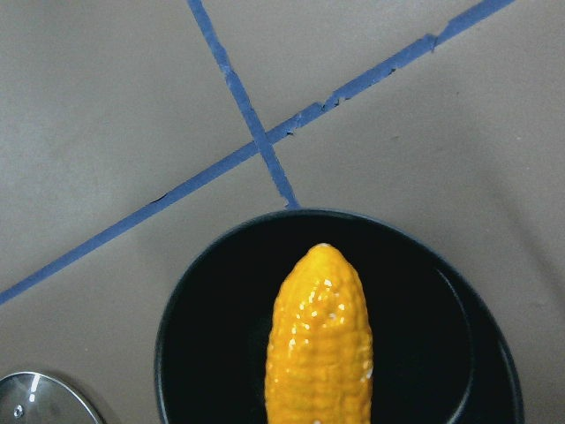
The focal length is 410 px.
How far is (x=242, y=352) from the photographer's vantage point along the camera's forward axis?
0.280m

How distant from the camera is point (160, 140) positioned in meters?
0.325

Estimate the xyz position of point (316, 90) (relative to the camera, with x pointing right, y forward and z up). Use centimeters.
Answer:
(2.3, 28.1, 8.3)

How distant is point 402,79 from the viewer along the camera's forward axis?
0.861 feet

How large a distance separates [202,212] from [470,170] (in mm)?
189

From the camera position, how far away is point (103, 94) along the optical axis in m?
0.344

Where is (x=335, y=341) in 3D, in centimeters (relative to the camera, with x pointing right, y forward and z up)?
(2.4, 18.9, -6.1)

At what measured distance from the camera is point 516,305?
24.3 centimetres

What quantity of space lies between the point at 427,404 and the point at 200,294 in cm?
15.4

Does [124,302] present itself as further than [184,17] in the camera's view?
Yes

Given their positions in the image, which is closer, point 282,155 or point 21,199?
point 282,155

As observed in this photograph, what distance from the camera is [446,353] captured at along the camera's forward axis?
24.5cm

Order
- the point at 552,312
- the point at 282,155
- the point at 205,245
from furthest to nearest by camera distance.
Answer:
the point at 205,245, the point at 282,155, the point at 552,312

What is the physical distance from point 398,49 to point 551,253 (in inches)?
6.10

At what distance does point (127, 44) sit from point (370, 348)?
298mm

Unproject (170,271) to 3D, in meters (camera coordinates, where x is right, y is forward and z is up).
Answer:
(-0.089, 0.323, -0.048)

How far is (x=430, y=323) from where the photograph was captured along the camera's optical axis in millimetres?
248

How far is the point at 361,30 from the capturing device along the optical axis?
27.0 cm

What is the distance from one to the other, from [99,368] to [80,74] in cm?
25.3

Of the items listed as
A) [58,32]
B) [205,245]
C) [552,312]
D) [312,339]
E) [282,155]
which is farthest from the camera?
[58,32]

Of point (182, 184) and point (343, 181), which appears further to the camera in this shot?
point (182, 184)

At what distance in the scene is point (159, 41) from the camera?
0.324 m

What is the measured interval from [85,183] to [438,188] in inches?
11.21
